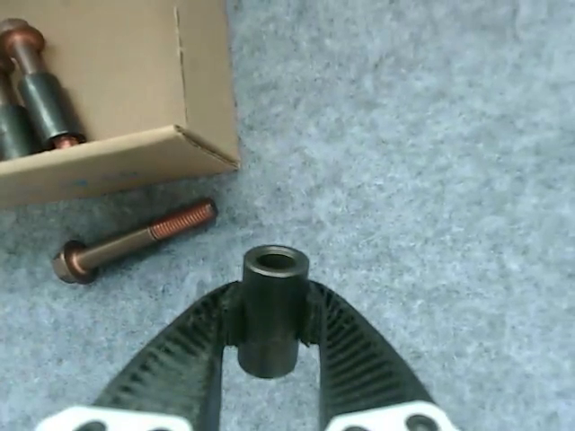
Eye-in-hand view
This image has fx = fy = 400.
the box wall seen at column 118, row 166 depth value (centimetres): 15.0
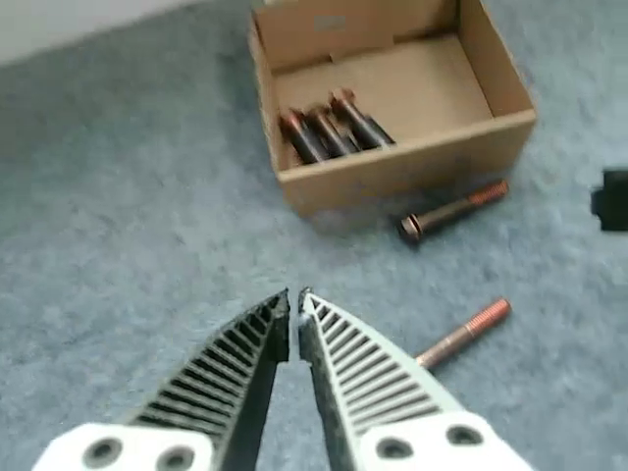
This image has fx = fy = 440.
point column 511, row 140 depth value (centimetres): 26.5
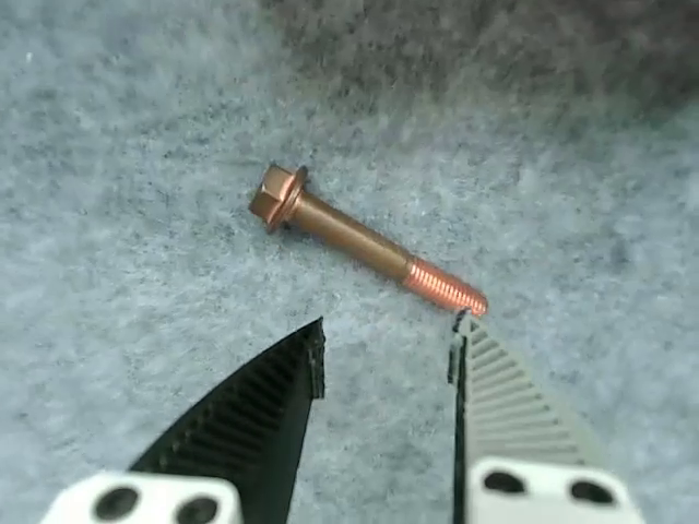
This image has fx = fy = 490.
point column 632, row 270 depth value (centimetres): 14.8
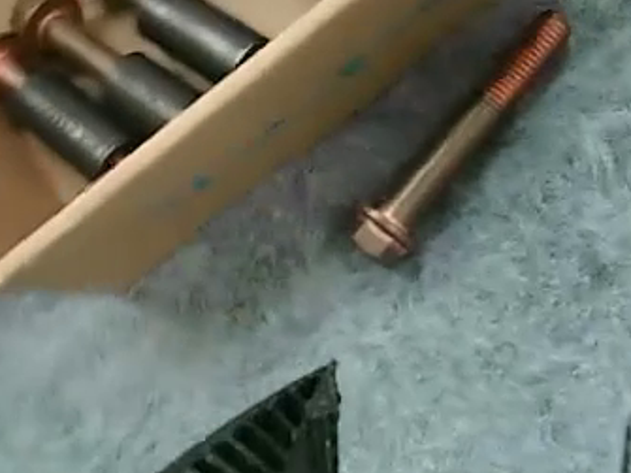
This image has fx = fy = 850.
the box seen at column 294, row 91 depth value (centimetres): 19.4
